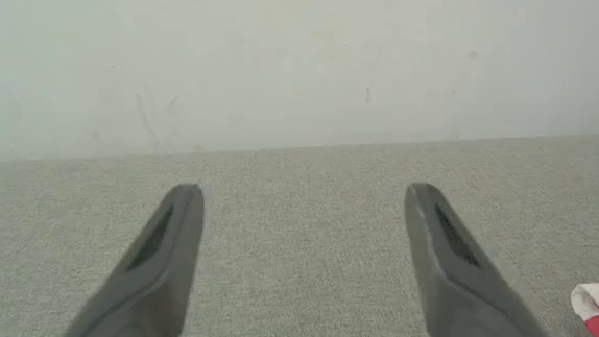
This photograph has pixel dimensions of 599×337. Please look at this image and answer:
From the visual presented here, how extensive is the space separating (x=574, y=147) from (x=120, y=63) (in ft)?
1.573

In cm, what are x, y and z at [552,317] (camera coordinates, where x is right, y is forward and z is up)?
(13.2, 26.3, -7.8)

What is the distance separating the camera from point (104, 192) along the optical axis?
1.318ft

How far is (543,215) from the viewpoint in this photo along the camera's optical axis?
0.350 meters

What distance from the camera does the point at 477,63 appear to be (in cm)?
61.2

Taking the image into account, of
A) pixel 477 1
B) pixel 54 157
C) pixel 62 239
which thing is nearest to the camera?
pixel 62 239

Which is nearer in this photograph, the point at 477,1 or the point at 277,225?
the point at 277,225

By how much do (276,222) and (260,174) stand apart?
82mm

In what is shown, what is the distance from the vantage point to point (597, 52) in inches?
24.27

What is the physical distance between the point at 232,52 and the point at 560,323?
0.443 meters

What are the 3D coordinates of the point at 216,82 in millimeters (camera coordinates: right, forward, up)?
(-97, 603, 100)

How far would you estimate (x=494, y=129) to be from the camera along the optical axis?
0.660 m

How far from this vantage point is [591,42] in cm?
60.9

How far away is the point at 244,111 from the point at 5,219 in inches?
12.09

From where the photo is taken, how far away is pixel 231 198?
0.386 metres

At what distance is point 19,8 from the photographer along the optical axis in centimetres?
54.6

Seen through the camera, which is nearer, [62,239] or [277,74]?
[62,239]

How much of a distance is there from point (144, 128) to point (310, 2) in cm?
24.7

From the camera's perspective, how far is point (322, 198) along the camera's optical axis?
38.0 centimetres

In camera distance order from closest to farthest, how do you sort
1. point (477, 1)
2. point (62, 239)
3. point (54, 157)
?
point (62, 239), point (477, 1), point (54, 157)

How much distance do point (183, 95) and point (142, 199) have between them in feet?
0.803

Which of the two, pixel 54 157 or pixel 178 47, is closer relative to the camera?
pixel 178 47

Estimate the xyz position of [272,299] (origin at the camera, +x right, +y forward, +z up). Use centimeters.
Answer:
(-1.5, 28.2, -7.2)
